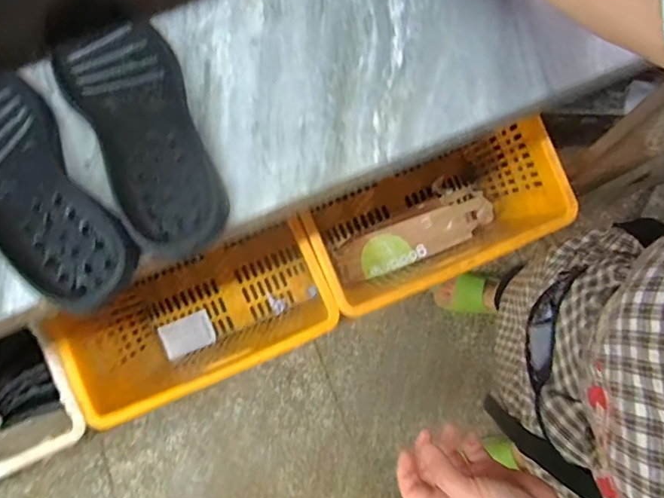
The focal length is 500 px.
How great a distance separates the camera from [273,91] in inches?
18.95

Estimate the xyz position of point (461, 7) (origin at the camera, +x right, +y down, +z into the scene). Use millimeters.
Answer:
(130, -242, 488)

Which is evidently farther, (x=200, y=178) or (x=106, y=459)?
(x=106, y=459)

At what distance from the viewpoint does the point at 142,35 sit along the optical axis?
48.0 cm

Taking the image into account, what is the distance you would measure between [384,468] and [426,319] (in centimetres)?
39.7

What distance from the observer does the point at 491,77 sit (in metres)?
0.465

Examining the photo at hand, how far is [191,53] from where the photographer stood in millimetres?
491

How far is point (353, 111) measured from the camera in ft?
1.536

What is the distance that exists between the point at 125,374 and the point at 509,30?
0.938 meters

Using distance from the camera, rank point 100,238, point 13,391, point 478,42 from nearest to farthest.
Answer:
point 100,238 → point 478,42 → point 13,391

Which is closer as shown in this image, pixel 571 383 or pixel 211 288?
pixel 571 383

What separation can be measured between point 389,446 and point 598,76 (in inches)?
42.27

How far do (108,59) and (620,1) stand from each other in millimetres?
433

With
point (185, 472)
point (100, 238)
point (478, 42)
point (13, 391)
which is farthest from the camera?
point (185, 472)

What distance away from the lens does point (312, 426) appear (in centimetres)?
131.9

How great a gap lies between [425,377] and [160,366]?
0.667 metres

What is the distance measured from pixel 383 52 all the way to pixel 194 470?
121.4 cm

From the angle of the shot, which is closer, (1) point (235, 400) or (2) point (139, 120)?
(2) point (139, 120)

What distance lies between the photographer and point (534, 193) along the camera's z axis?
98.2 centimetres

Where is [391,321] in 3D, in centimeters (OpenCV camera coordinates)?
(16.3, 19.7, 135.8)

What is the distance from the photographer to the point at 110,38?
48.1 centimetres

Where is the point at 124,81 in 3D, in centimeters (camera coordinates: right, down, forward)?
(-19.7, -15.9, 47.2)

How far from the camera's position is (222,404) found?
4.413ft
